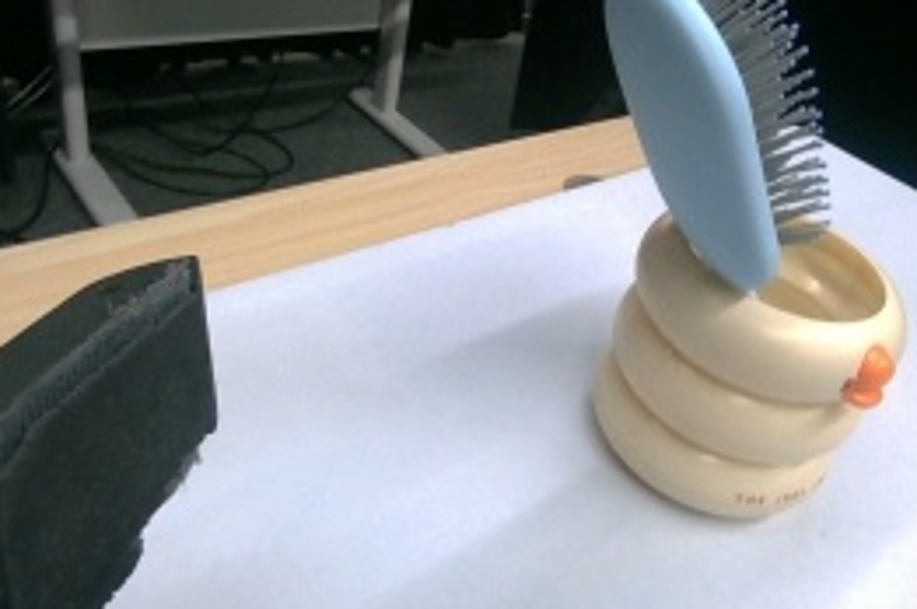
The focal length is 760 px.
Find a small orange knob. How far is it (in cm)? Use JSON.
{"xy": [862, 393], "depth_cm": 25.6}
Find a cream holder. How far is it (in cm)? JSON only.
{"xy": [743, 379], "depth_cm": 26.2}
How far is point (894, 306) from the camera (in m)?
0.275
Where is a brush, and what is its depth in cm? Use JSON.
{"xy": [701, 33], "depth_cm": 19.4}
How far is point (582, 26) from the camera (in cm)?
160.1
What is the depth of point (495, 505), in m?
0.287
